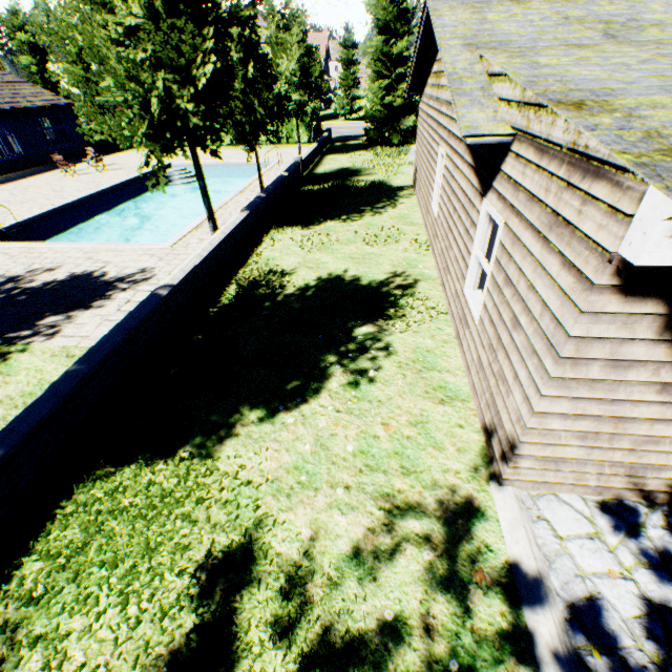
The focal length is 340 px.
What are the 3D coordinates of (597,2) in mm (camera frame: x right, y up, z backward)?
(5214, 6635, -6688)

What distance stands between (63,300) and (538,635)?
34.8 feet

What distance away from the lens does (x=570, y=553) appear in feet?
11.6

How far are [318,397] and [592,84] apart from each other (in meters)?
5.05

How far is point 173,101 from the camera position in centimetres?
816

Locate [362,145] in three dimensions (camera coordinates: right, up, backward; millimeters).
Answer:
(2103, 14968, -26391)

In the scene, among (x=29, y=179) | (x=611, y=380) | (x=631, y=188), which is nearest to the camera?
(x=631, y=188)

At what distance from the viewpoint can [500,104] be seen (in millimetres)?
4324

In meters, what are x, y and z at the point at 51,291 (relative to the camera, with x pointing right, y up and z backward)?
(-7.34, 1.15, -8.68)

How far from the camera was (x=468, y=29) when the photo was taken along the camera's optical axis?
625 cm

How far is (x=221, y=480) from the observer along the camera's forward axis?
430 cm

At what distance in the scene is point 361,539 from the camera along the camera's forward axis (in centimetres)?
371

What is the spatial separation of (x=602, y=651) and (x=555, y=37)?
8.39 m

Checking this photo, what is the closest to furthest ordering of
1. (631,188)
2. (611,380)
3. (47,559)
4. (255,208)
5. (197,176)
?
1. (631,188)
2. (611,380)
3. (47,559)
4. (197,176)
5. (255,208)

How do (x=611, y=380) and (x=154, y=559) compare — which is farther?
(x=154, y=559)

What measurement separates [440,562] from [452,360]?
3.29m

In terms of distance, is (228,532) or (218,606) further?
(228,532)

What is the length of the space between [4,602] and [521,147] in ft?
23.7

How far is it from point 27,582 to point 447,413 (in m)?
5.33

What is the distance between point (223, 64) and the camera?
29.6 feet

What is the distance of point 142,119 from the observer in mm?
8203

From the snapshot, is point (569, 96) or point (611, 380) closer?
point (611, 380)

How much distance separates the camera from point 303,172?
18.7m
